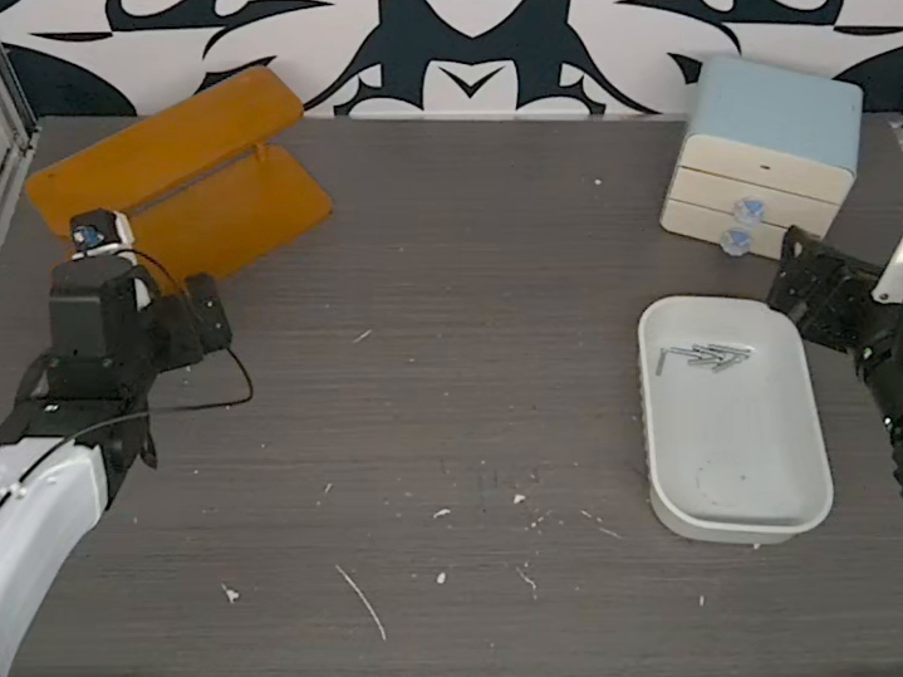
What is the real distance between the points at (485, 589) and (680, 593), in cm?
17.5
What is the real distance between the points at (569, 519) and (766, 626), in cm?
19.1
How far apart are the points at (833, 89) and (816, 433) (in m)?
0.383
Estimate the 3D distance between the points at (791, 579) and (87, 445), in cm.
63.2
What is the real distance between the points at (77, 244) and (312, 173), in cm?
44.6
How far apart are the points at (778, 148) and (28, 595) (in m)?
0.798
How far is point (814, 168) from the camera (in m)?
0.971
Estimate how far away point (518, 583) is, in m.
0.862
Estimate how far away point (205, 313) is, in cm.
80.6
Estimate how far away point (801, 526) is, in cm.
82.5
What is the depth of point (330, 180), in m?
1.156
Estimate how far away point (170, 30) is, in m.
1.151
